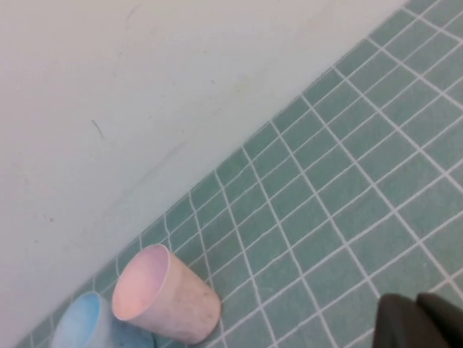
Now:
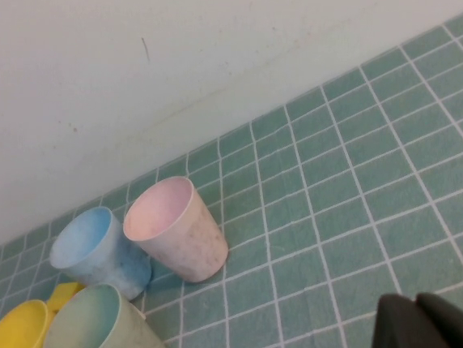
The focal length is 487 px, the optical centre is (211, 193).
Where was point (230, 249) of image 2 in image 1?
[222, 301]
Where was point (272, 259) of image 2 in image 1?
[262, 301]
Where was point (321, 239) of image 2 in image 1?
[303, 271]
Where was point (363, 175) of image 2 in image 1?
[327, 198]
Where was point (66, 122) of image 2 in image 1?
[41, 216]
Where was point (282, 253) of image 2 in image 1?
[270, 293]
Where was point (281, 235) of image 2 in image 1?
[265, 275]
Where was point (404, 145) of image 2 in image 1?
[357, 160]
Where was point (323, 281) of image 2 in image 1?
[313, 312]
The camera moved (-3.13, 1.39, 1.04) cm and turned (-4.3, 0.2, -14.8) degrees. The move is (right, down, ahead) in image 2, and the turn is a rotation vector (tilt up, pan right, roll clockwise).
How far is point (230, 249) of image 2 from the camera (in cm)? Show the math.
In image 1: (222, 301)
Lens distortion: small
With the camera's turn undone = (222, 301) rotated by (4.3, -0.2, 14.8) degrees = (197, 263)
Shift in x = 197 - 230 = -33 px
Pixels from centre = 197 - 211 = -14 px
Depth = (focal length * move right - pixels from centre * move ahead) / shift = (487 * (-3.13) - (-14) * 1.04) / (-33) = (-1524.31 - (-14.56)) / (-33) = -1509.75 / (-33) = 45.8 cm
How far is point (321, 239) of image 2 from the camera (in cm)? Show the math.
In image 1: (303, 271)
Lens distortion: small
With the camera's turn undone = (303, 271) rotated by (4.3, -0.2, 14.8) degrees = (282, 255)
Shift in x = 282 - 321 = -39 px
Pixels from centre = 282 - 211 = 71 px
Depth = (focal length * move right - pixels from centre * move ahead) / shift = (487 * (-3.13) - 71 * 1.04) / (-39) = (-1524.31 - 73.84) / (-39) = -1598.15 / (-39) = 41.0 cm
